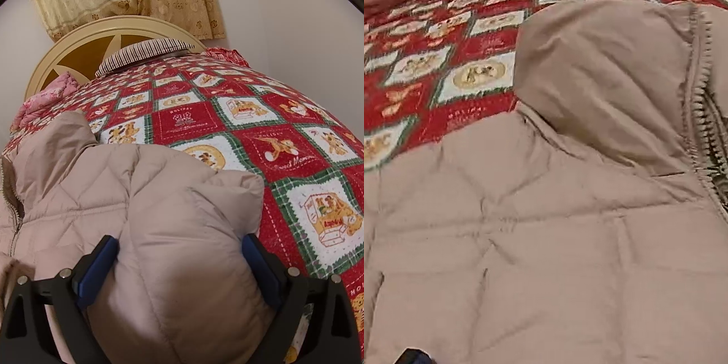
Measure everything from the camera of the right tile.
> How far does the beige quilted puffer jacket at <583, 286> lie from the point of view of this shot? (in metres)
about 0.127 metres
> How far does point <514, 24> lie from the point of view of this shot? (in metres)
about 0.471 metres
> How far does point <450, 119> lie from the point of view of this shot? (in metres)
about 0.288 metres
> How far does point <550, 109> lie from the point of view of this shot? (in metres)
about 0.205 metres
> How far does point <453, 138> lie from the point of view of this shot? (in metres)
about 0.216 metres
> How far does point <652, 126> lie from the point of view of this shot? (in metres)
about 0.168 metres
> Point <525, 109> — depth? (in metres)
about 0.222 metres
